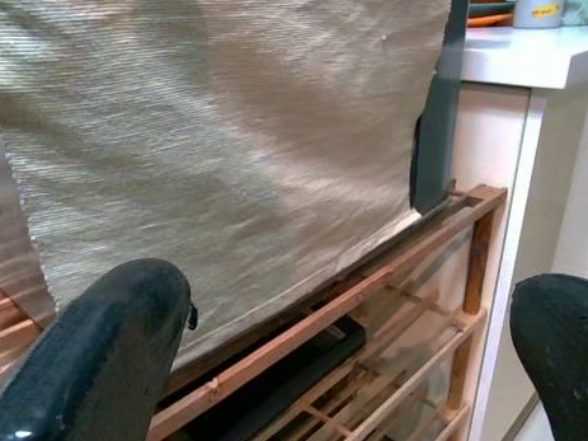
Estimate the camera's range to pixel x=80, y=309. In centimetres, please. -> 7.3 cm.
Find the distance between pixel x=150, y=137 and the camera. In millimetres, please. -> 270 mm.
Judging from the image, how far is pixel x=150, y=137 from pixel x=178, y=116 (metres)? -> 0.020 m.
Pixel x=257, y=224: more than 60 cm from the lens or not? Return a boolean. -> False
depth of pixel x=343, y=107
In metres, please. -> 0.371 m.
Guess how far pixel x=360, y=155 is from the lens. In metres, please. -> 0.411 m.
